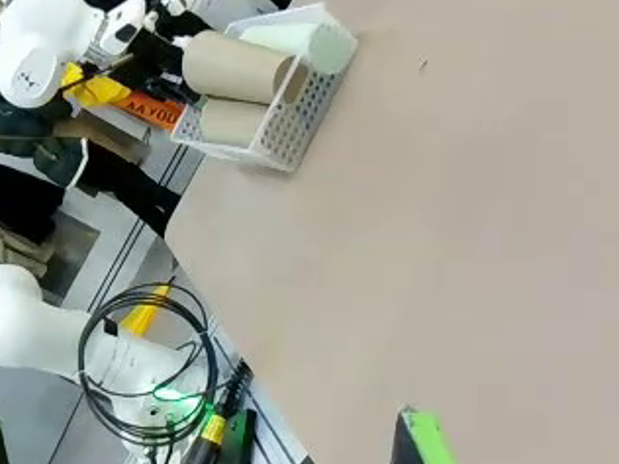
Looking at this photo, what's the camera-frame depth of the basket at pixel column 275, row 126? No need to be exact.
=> 33 in, roughly.
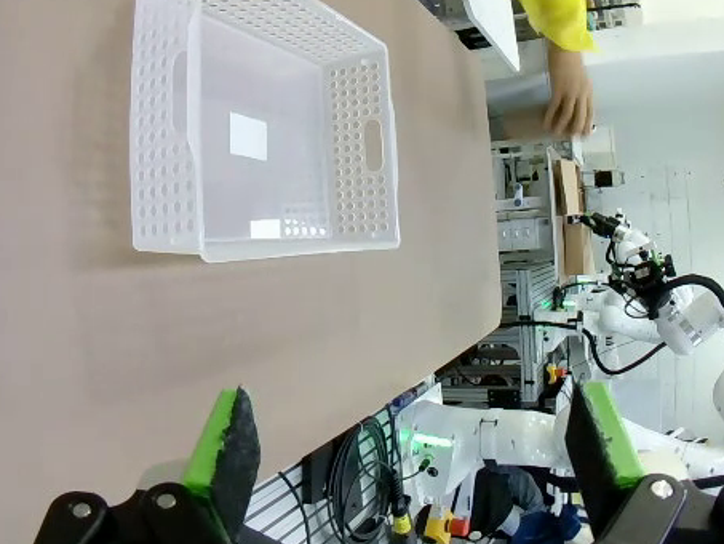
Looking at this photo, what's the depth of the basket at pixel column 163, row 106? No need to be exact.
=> 13 in, roughly.
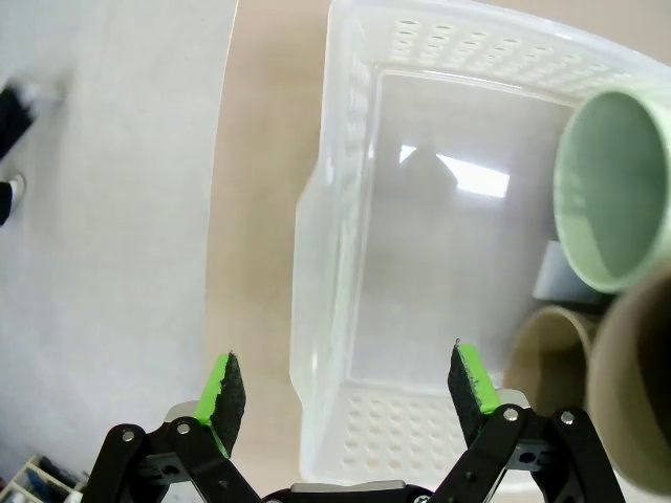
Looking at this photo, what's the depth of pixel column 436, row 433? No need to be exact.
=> 8 in, roughly.
